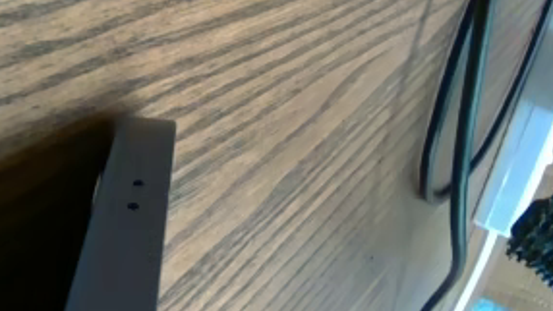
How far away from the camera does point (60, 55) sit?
7.1 cm

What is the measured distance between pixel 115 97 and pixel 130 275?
0.093 ft

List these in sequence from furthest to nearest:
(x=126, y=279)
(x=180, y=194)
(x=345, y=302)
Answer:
(x=345, y=302) → (x=180, y=194) → (x=126, y=279)

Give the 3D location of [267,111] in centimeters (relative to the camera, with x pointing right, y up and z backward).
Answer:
(-0.2, 0.9, -12.5)

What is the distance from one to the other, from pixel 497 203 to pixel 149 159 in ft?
1.405

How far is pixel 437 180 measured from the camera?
297 mm

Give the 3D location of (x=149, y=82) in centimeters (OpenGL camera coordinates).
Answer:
(-1.8, 1.0, -8.8)

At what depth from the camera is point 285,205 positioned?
0.501 feet

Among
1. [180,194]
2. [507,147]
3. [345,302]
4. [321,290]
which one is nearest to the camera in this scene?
[180,194]

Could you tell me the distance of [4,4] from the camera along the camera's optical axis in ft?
0.200

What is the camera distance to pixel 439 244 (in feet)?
1.277

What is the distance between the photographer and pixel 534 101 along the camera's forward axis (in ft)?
1.417

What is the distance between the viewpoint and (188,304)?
0.418ft

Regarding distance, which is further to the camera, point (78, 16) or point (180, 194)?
point (180, 194)

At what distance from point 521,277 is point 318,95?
88.8cm

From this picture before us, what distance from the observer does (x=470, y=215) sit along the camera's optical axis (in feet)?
1.559

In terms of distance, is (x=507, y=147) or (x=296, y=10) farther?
(x=507, y=147)

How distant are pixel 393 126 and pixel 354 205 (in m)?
0.028

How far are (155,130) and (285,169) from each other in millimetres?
62

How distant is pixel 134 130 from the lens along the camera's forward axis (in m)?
0.084

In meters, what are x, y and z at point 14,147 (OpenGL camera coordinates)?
(-0.031, 0.001, -0.070)
